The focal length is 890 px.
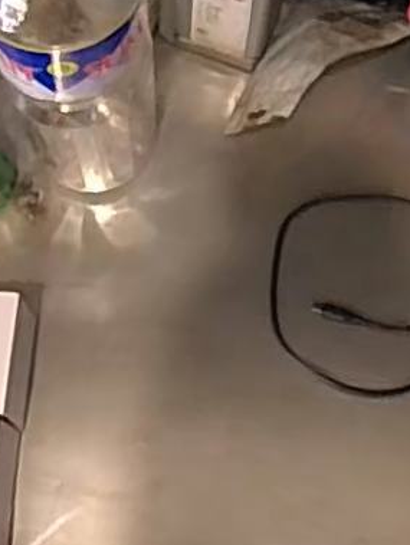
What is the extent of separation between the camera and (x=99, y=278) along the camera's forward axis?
625mm

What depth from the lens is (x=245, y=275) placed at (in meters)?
0.623

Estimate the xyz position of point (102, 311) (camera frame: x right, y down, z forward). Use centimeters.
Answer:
(-7.0, 2.6, 61.8)

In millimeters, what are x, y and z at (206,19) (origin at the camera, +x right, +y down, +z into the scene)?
(1, -179, 610)

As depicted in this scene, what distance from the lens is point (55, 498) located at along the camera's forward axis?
578 mm

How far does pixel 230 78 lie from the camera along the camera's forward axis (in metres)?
0.657

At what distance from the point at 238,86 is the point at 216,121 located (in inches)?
1.26

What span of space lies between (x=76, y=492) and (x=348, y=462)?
17.2 centimetres

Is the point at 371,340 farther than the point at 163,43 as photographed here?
No

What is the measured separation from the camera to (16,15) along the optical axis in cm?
40.1

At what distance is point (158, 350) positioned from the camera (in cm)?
61.3

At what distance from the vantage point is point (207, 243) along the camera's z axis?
63.2 cm

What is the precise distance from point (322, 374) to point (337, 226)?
102 millimetres

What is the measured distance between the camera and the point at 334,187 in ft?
2.175

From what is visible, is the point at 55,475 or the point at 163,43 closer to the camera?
the point at 55,475

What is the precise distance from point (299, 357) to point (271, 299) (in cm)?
4.3

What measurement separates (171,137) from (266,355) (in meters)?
0.173

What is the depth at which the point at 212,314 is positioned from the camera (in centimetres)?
61.9

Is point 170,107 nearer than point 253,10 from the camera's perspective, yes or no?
No

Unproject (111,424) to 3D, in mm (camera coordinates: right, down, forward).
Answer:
(-61, 97, 598)
